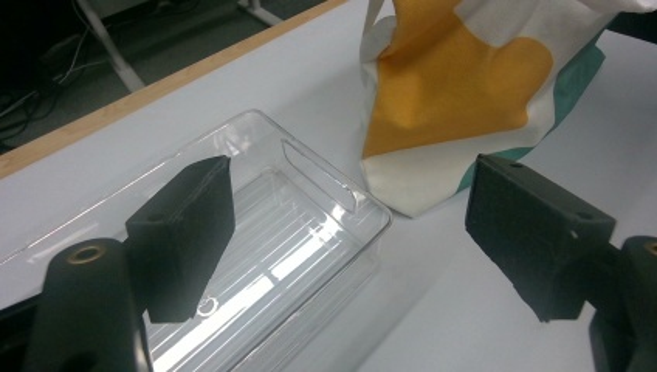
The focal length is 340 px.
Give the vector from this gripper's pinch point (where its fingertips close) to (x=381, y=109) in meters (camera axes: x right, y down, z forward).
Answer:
(0.035, -0.052, 0.140)

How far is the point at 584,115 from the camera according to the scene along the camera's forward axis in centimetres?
38.5

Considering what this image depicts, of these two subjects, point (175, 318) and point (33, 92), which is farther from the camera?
point (33, 92)

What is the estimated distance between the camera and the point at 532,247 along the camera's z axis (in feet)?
0.259

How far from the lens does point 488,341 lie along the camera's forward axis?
248mm

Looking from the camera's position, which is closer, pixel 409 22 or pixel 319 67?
pixel 409 22

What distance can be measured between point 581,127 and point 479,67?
23.2cm

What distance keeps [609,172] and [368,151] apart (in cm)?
25.5

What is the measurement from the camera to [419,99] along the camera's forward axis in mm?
246

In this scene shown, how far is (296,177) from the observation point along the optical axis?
0.343 metres

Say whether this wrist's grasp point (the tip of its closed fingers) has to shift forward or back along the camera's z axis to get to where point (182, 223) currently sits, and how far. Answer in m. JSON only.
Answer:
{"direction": "back", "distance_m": 0.033}

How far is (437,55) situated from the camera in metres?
0.227

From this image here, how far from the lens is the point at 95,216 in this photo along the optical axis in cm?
24.6

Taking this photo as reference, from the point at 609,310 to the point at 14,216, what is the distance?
17.48 inches

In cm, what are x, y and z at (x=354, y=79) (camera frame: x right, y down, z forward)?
(3.3, -13.8, 43.4)

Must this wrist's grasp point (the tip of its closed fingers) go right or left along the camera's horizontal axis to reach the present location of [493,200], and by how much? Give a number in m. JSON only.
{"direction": "right", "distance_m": 0.039}

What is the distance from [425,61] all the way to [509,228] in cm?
17.6

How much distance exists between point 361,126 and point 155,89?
294 millimetres

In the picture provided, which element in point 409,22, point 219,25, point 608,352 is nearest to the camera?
point 608,352

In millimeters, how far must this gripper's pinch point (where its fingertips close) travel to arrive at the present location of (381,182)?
202

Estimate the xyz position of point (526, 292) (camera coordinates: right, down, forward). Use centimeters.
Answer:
(4.9, 2.6, 8.2)

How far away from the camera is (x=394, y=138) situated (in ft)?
0.880

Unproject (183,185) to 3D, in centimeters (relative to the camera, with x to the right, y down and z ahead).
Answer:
(-3.7, 0.0, 8.7)

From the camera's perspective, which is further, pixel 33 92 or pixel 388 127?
pixel 33 92

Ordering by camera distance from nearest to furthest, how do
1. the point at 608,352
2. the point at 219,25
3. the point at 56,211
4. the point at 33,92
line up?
the point at 608,352 < the point at 56,211 < the point at 33,92 < the point at 219,25

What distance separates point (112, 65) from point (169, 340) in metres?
1.787

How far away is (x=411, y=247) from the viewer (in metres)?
0.295
